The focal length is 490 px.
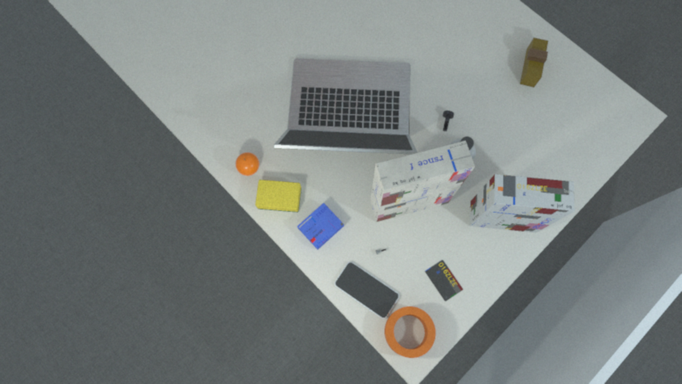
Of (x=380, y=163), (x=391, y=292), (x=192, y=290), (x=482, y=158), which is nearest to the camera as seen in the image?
(x=380, y=163)

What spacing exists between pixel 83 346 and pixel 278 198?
1.13 metres

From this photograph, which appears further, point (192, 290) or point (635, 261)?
point (192, 290)

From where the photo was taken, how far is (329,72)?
1.33m

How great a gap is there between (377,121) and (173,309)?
3.600 ft

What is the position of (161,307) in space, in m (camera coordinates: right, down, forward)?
(-0.671, 0.432, 1.835)

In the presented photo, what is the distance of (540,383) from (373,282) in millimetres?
446

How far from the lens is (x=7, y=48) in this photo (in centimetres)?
216.1

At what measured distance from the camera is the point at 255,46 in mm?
1370

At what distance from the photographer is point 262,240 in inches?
74.80

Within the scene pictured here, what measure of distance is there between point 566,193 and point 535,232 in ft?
0.70

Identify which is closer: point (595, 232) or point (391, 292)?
point (391, 292)

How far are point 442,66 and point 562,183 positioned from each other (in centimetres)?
49.5

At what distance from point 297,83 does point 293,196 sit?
0.33 metres

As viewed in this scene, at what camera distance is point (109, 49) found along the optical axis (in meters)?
1.38

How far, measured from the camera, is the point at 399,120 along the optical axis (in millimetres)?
1287

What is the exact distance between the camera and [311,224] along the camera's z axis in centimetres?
119.5

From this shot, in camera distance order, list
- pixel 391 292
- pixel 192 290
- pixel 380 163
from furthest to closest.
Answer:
pixel 192 290
pixel 391 292
pixel 380 163

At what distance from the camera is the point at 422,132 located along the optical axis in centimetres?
128.9

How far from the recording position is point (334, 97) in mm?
1307

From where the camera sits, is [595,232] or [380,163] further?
[595,232]

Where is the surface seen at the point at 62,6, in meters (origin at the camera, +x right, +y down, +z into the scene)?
(-0.805, -0.537, 1.418)

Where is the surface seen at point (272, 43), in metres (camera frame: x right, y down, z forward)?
(-0.193, -0.417, 1.373)
